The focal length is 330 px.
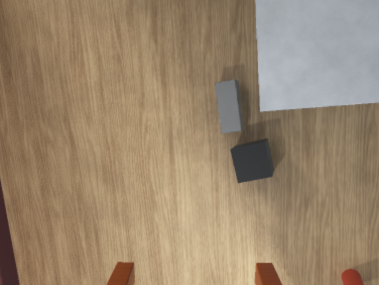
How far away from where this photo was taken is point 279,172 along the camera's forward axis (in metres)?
0.439

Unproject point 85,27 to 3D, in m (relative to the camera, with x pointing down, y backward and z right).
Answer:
(-0.158, -0.499, -0.145)

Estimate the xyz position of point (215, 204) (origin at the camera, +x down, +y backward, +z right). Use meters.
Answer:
(0.090, -0.470, 0.037)

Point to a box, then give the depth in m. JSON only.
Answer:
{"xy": [328, 32], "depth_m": 0.370}

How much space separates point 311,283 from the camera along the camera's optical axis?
0.441 meters

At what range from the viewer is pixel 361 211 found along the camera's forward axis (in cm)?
41.3

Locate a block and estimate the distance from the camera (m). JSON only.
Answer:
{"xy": [252, 160], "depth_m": 0.405}

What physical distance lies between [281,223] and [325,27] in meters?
0.246

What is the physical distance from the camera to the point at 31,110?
543 millimetres

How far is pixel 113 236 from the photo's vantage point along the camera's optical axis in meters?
0.527

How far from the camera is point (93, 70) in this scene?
1.652 ft

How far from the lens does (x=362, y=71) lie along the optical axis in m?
0.364

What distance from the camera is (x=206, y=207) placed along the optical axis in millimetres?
475
